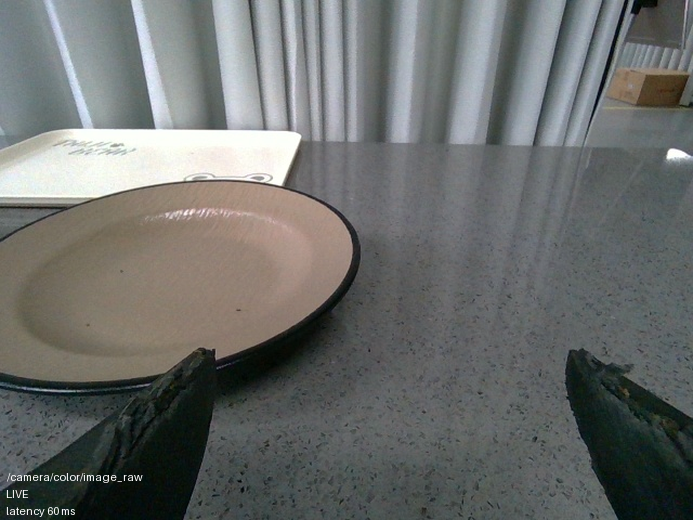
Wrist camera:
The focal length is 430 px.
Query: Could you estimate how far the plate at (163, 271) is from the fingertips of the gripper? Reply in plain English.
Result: It measures 9.4in.
